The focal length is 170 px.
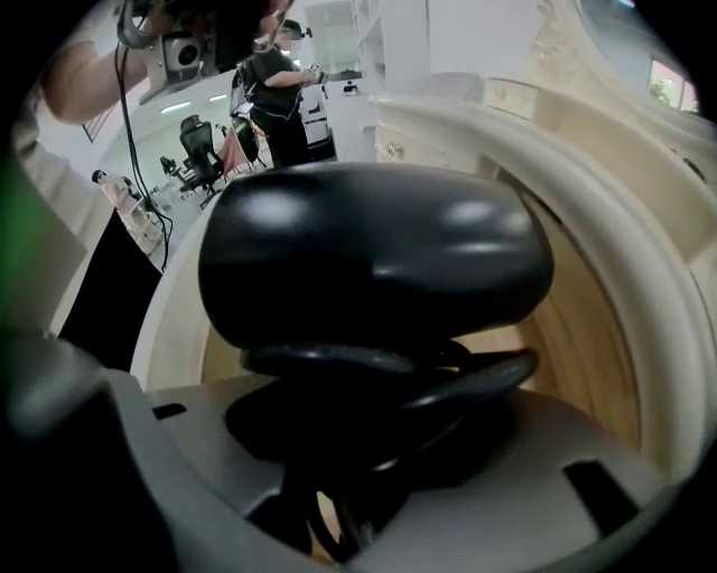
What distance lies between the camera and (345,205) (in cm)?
4.5

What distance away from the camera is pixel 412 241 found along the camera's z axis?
0.147ft

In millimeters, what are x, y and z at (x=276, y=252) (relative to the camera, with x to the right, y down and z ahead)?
(-24, -8, 44)

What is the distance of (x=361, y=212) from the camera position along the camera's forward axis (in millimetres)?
45

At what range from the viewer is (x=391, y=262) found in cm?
4.5

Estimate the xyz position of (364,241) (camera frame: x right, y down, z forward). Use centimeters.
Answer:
(0.1, -1.1, 4.5)

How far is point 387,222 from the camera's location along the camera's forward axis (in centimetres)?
4.5

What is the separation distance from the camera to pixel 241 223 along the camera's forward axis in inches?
2.31

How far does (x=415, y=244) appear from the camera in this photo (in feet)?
0.147

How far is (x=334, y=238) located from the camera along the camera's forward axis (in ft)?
0.146

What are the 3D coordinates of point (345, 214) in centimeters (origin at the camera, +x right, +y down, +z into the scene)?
(-0.4, -1.9, 4.5)

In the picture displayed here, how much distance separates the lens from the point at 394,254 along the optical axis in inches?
1.76
